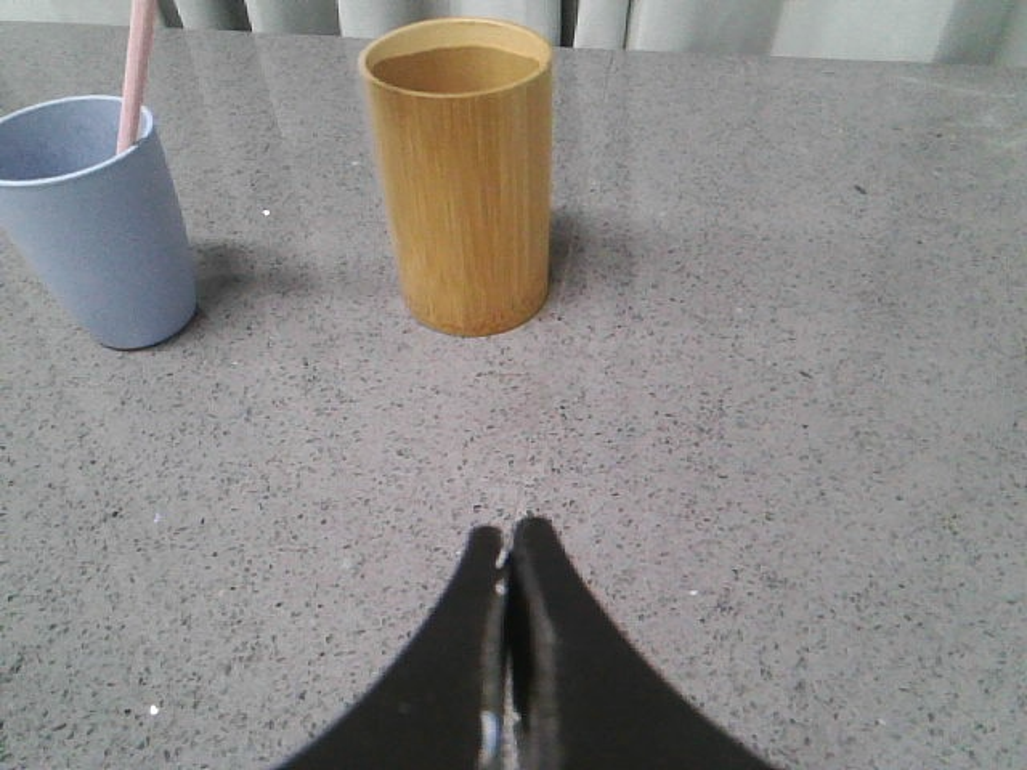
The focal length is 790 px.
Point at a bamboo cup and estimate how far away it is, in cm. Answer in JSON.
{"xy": [443, 105], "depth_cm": 30.7}
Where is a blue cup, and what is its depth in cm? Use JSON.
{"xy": [90, 215], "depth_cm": 33.1}
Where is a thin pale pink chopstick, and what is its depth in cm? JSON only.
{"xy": [145, 47], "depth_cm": 31.4}
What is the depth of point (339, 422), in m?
0.358
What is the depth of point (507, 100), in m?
0.316
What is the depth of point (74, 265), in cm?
34.6
